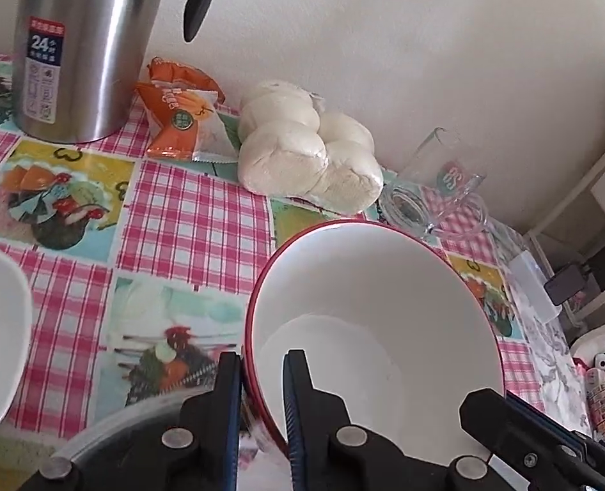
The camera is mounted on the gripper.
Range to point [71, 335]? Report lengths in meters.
0.210 m.

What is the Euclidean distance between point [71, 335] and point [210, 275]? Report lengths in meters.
0.114 m.

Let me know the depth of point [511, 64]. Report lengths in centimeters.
46.6 cm.

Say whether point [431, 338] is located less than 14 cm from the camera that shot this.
No.

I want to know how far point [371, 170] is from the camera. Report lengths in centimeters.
37.2 cm.

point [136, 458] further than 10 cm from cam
No.

